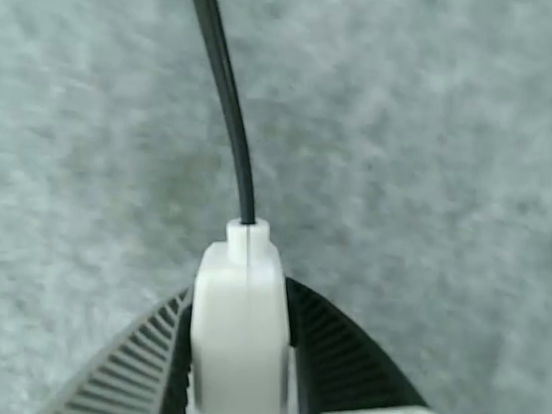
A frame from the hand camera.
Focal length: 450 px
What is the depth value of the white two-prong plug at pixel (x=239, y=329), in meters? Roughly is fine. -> The white two-prong plug at pixel (x=239, y=329) sits about 0.10 meters away.
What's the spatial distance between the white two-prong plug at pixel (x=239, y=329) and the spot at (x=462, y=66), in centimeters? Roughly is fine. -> Estimated: 10 centimeters.
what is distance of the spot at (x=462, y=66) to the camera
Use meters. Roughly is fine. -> I'd say 0.14 meters.
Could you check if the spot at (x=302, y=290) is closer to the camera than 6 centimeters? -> no
